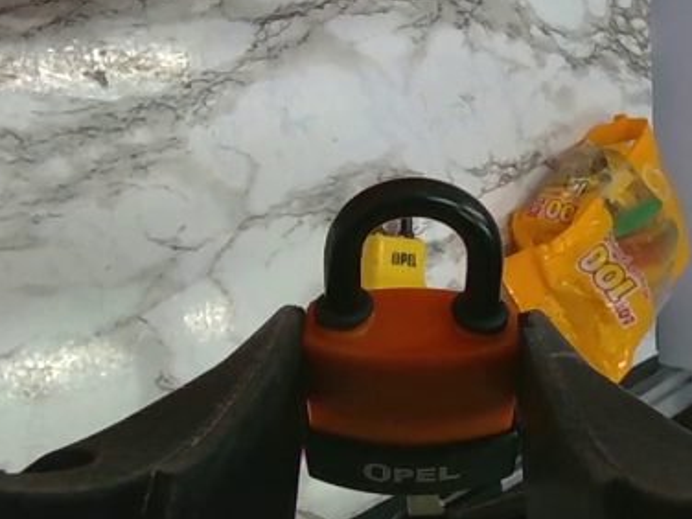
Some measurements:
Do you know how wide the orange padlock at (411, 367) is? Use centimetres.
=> approx. 3.9 centimetres
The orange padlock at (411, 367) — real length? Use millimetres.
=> approx. 59 millimetres
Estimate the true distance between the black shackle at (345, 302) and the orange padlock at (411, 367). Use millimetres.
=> approx. 17 millimetres
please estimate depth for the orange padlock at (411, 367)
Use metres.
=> approx. 0.129 metres
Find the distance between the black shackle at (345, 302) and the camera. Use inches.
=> approx. 5.2 inches
